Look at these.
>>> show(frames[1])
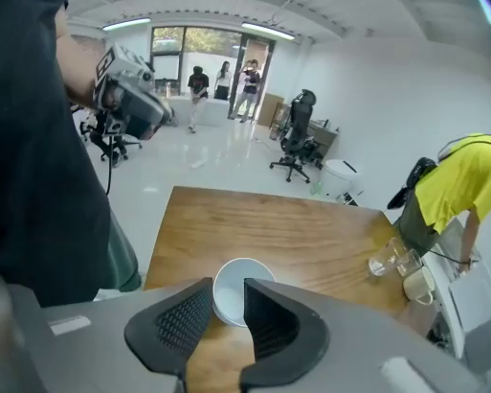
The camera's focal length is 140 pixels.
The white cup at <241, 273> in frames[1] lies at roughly 7.0 inches from the camera.
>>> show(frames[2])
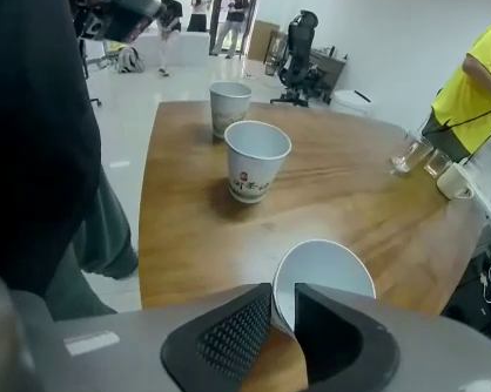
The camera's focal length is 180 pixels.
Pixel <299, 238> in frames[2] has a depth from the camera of 8.4 inches.
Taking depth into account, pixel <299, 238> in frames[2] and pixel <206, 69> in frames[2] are 143.4 inches apart.
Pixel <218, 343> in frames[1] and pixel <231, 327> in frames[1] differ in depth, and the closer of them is pixel <218, 343> in frames[1].
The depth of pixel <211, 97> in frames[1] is 151.9 inches.
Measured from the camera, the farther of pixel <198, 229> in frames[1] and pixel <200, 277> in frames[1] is pixel <198, 229> in frames[1].
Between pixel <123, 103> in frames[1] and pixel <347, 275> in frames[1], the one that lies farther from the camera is pixel <347, 275> in frames[1].
